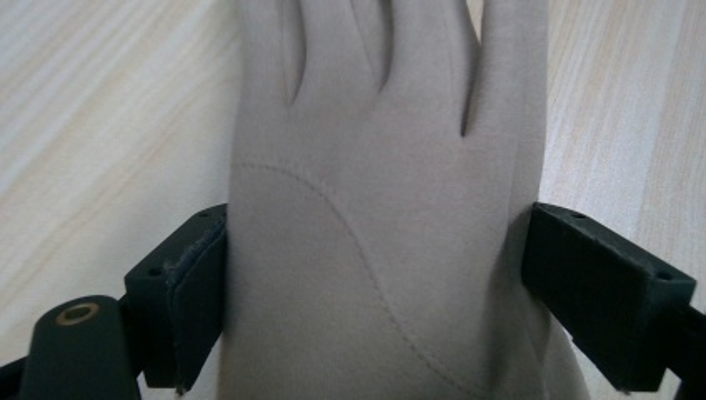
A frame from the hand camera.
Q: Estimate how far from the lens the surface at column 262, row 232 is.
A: ~89 millimeters.
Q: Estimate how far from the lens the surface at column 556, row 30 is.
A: ~143 millimeters.
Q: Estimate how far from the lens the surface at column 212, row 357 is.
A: ~88 millimeters.
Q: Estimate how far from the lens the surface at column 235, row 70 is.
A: ~129 millimeters.
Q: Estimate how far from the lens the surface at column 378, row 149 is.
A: ~96 millimeters.
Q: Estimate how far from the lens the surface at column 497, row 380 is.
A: ~83 millimeters.
